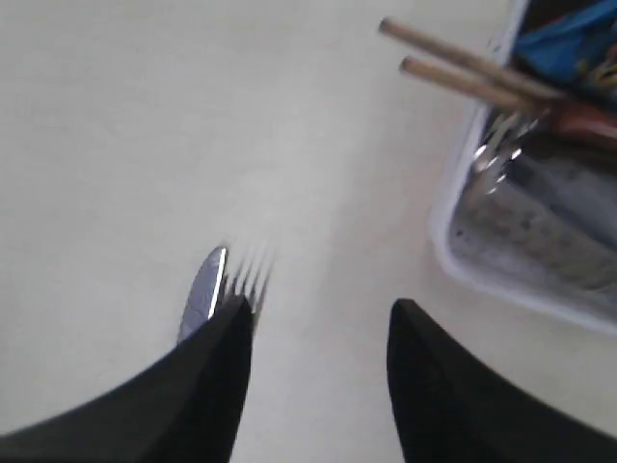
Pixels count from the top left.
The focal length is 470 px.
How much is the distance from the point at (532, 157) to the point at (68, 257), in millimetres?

~259 mm

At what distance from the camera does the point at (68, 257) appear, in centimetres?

~29 cm

